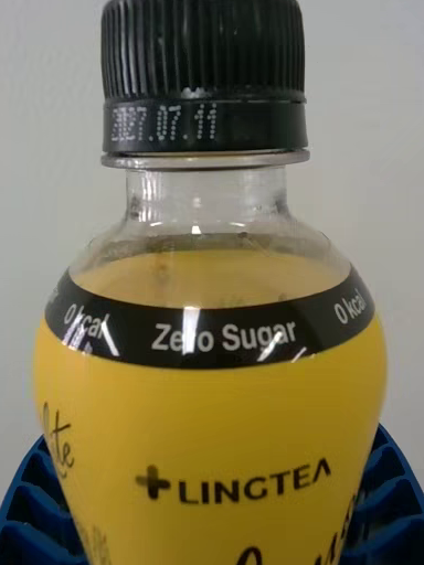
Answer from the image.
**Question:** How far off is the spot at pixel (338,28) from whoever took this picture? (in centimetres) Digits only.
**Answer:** 24.5

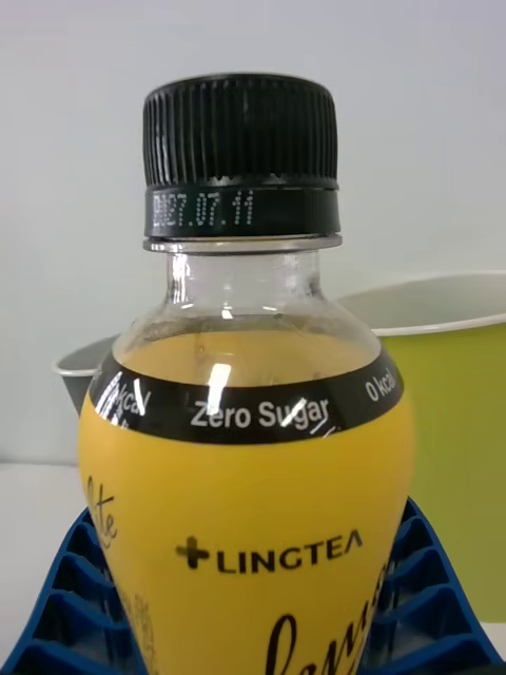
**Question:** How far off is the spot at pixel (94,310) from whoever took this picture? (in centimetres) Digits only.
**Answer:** 56.2

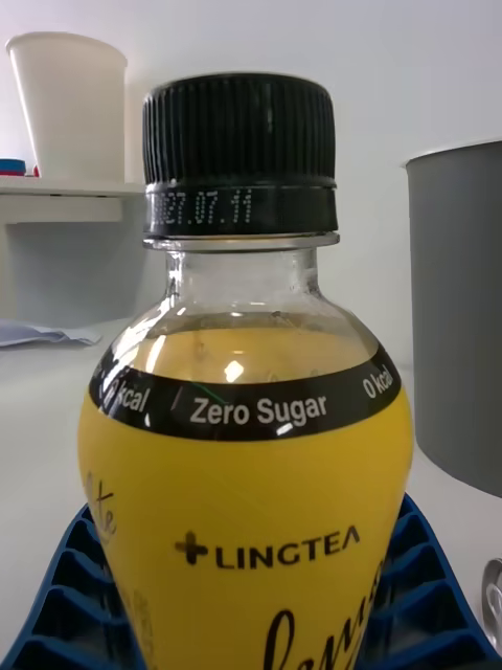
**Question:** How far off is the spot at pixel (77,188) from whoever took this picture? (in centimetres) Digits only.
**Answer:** 74.2

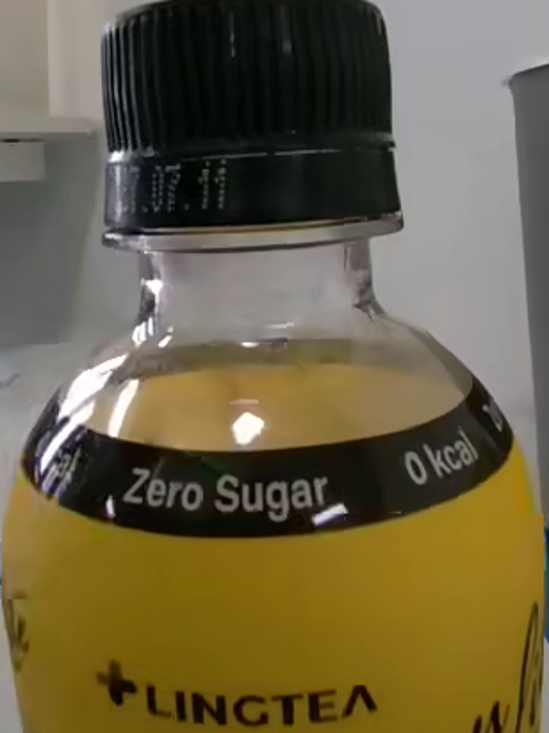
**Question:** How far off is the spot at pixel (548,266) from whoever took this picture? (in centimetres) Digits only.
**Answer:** 30.4

